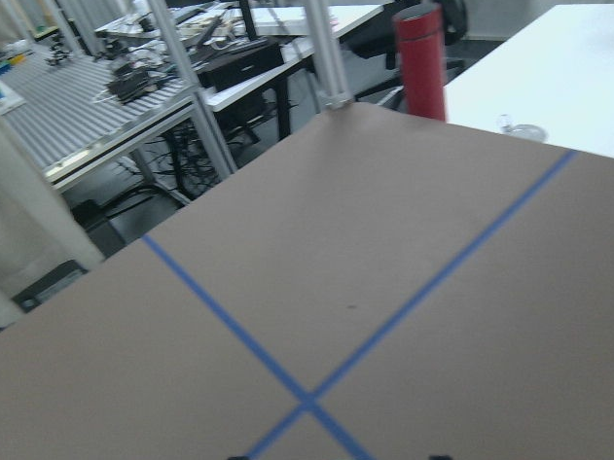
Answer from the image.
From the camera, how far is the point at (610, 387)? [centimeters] 31.6 centimeters
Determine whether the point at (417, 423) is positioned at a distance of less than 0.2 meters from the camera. nope
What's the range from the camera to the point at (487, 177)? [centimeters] 52.4 centimeters
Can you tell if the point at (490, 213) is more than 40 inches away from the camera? nope
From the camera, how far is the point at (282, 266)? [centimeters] 51.7 centimeters
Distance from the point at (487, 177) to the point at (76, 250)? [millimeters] 922 millimeters
